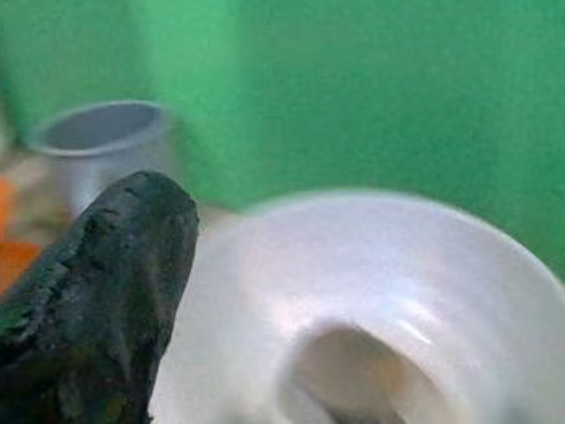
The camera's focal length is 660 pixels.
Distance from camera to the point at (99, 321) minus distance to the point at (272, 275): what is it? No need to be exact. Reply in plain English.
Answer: About -21 cm.
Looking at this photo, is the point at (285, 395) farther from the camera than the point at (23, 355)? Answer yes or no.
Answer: Yes
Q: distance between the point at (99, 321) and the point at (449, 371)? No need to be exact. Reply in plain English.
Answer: approx 20 cm
